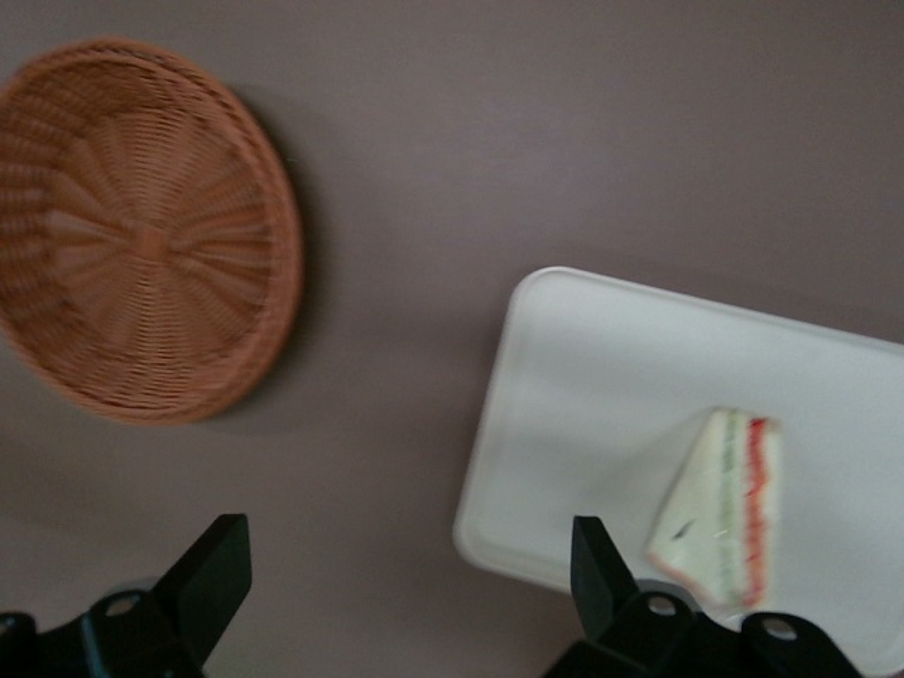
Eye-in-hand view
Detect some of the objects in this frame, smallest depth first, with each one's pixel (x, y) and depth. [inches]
white plastic tray: [601, 389], 17.1 in
brown wicker basket: [150, 245], 18.2 in

